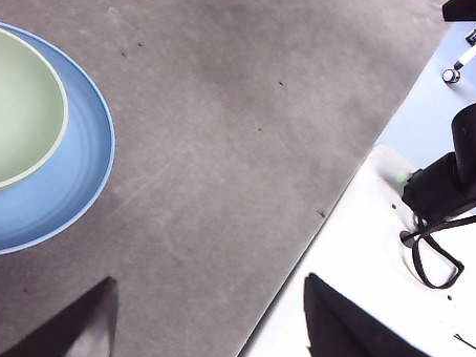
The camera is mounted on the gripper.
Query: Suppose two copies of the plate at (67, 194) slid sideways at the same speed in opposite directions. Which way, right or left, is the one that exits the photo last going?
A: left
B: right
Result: B
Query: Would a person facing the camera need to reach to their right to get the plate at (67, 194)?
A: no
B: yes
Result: B
